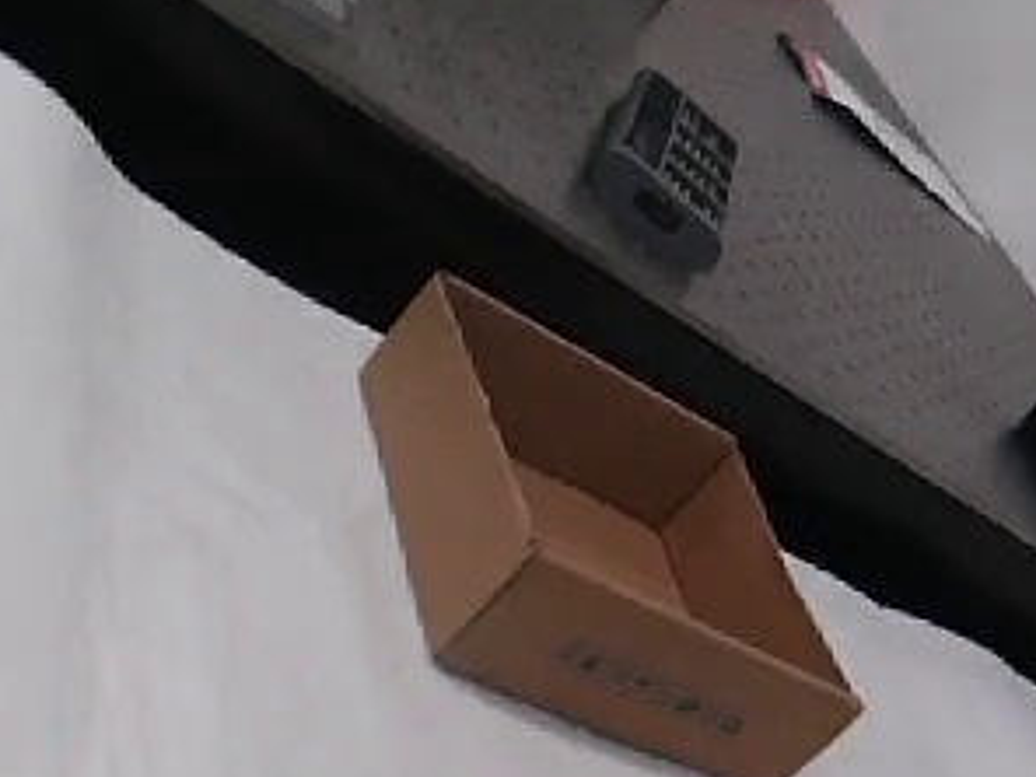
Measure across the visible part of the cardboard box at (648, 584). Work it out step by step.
Actual size ≈ 18.1 cm
Opposite edges: (377, 430), (860, 706)
Apparent size = √((860 − 377)² + (706 − 430)²) = 556 px
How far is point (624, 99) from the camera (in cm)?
80.4
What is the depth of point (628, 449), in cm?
63.8
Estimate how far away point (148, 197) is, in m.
0.630
